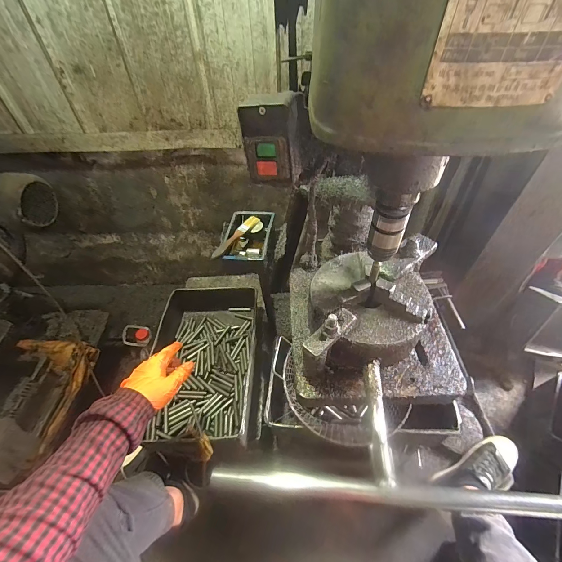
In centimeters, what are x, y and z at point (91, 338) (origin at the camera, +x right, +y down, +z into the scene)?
(-80.8, 24.7, 127.7)

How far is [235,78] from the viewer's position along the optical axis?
40.28 inches

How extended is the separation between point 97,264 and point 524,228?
2047 millimetres

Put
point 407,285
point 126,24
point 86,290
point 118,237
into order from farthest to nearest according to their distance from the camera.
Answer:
1. point 86,290
2. point 118,237
3. point 126,24
4. point 407,285

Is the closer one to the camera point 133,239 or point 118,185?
point 118,185

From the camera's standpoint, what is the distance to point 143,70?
101.4 centimetres

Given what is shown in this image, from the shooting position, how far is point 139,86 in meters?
1.04

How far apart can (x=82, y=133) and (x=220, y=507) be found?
1.54 meters

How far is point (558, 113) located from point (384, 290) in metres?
0.29

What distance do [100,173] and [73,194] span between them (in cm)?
22.8

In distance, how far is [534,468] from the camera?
1.17 metres

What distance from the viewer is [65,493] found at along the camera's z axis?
0.36 metres

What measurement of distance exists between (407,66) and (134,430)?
0.53 metres

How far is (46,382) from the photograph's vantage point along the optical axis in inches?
36.87

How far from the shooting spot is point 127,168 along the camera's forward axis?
1.36 metres

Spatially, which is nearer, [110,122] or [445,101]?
[445,101]

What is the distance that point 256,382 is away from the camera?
890 millimetres

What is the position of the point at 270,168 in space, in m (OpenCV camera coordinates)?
(-0.012, -0.131, 0.349)

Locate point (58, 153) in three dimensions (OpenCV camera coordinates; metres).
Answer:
(-0.941, -0.541, 1.265)

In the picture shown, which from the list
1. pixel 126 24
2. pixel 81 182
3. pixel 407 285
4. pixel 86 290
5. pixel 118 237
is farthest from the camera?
pixel 86 290

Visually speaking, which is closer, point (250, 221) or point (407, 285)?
point (407, 285)

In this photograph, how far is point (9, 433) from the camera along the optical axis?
82.3 cm

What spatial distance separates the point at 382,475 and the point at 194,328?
29.90 inches
